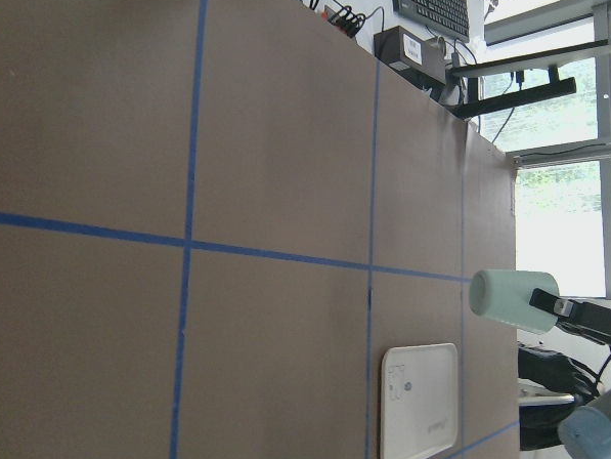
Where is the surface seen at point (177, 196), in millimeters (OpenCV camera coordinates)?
(-153, -40, 572)

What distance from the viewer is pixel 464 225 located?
1185 millimetres

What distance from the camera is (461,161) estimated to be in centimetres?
119.1

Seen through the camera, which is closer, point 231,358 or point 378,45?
point 231,358

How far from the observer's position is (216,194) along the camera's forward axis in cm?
61.4

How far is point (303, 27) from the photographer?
2.472 ft

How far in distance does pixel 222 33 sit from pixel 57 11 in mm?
211

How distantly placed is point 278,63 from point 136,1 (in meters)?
0.226

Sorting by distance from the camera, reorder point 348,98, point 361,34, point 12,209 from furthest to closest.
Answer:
point 361,34 → point 348,98 → point 12,209

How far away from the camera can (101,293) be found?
1.636ft

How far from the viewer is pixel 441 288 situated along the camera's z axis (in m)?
1.078

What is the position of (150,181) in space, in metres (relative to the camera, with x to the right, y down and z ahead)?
(-0.176, -0.054, 0.546)

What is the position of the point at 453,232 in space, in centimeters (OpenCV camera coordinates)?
(35.9, 0.6, 114.3)

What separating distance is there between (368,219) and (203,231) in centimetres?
36.8

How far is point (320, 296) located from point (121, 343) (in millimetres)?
334

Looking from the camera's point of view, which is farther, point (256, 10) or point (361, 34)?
point (361, 34)

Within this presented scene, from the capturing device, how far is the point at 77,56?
19.27 inches

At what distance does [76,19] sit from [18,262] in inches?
9.89

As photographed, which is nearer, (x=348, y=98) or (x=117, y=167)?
(x=117, y=167)

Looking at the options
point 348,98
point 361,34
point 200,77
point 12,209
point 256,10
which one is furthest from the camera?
point 361,34

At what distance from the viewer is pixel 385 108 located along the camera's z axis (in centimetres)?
93.0

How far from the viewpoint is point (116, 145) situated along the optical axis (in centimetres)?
51.8

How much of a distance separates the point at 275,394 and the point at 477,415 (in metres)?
0.741
